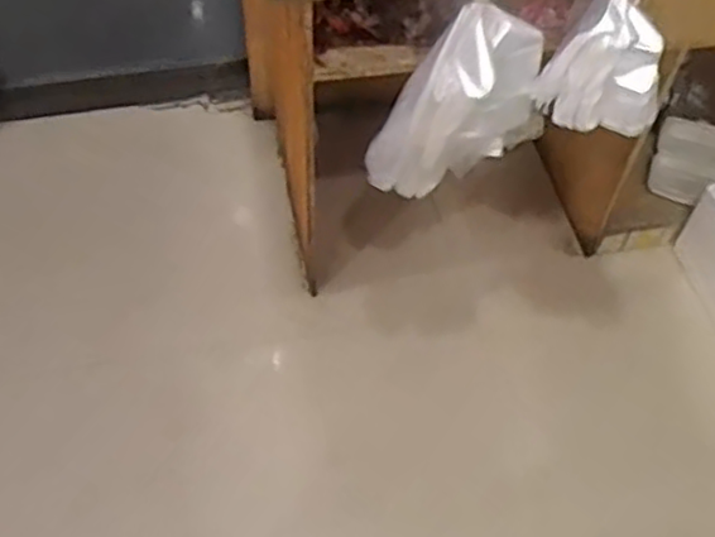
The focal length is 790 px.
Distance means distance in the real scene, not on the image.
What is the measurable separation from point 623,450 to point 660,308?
343 millimetres

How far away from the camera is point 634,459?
4.301 feet

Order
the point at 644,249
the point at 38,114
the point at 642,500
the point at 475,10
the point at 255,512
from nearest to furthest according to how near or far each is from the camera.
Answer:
the point at 475,10 → the point at 642,500 → the point at 255,512 → the point at 644,249 → the point at 38,114

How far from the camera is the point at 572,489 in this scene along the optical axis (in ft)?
4.253

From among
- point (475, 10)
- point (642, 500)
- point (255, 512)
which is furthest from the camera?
point (255, 512)

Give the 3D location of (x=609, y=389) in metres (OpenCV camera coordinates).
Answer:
(0.438, 0.211, 1.388)

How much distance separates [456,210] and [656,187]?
427 mm

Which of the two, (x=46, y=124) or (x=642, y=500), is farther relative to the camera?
(x=46, y=124)

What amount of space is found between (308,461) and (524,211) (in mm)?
777

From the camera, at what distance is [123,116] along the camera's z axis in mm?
1974

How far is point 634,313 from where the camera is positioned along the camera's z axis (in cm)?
152.5

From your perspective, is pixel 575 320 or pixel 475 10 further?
pixel 575 320

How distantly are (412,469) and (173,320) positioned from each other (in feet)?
1.954

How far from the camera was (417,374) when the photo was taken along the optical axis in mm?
1476

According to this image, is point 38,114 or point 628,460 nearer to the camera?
point 628,460

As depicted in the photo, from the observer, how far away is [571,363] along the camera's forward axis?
1.424 metres

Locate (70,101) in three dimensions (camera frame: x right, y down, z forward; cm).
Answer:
(-69.5, -40.3, 189.6)

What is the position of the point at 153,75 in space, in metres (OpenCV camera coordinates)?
(-0.504, -0.477, 1.938)

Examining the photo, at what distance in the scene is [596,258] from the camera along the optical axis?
171.2cm

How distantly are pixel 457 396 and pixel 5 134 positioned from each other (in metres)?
1.257

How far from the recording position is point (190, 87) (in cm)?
198.9

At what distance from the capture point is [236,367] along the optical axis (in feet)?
5.275

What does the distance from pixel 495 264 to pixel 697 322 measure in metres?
0.404
